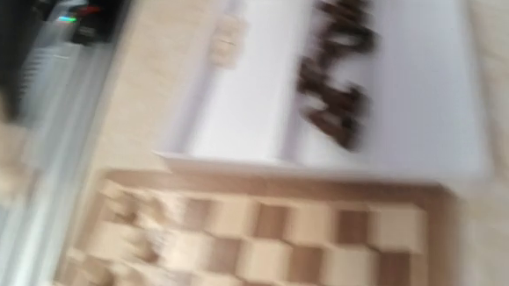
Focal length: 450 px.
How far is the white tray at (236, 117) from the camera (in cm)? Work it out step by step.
Actual size: about 28.6 cm
Edges: (187, 76), (477, 76)
Size in the image = 477 - 187 = 290 px
Depth = focal length * actual size / size in the image = 450 * 28.6 / 290 = 44.4 cm
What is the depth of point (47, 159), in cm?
44.3
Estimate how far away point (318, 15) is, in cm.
50.1
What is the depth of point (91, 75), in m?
0.524
